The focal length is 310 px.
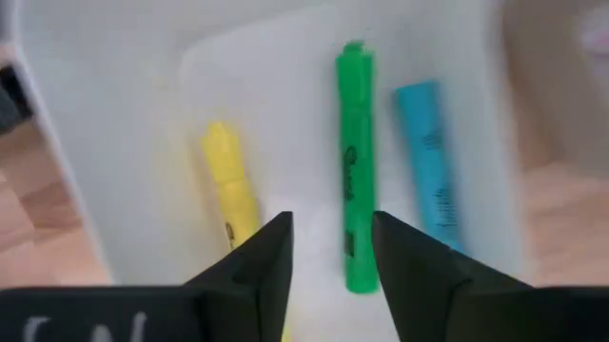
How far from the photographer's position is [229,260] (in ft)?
0.227

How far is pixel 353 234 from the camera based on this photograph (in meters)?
0.150

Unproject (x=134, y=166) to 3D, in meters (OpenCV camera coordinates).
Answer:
(-0.066, -0.003, 0.117)

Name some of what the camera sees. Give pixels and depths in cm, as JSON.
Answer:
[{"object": "green marker", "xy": [355, 170], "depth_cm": 14.4}]

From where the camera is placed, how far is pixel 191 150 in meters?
0.154

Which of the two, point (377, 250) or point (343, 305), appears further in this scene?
point (343, 305)

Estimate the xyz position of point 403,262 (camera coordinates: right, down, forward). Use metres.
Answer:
(0.025, 0.023, 0.080)

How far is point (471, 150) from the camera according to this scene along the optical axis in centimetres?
14.9

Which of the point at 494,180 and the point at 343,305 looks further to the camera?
the point at 343,305

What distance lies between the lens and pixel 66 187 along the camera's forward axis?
17.3cm

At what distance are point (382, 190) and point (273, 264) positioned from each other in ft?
0.337

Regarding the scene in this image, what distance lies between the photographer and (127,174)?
0.366ft

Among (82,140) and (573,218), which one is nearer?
(82,140)

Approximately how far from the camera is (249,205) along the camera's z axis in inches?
6.07

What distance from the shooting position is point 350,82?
0.457 feet

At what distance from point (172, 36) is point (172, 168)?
2.32 inches

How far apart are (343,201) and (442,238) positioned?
0.164 ft

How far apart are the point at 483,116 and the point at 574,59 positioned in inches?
2.04
